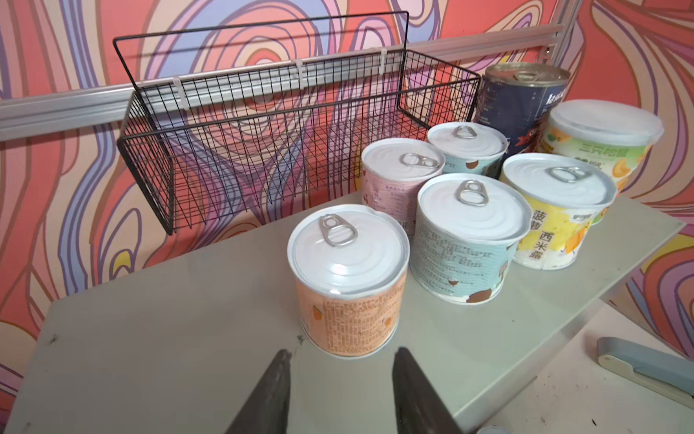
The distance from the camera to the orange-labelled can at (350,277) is fifteen centimetres.
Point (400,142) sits twenty-seven centimetres from the camera.
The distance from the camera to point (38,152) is thirty-one centimetres.
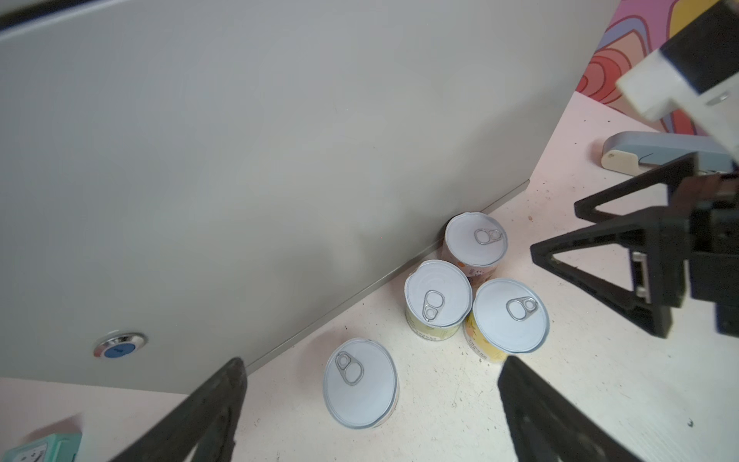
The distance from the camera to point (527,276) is thirty-five centimetres.
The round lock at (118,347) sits eighteen centimetres from the camera.
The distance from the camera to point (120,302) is sixteen centimetres.
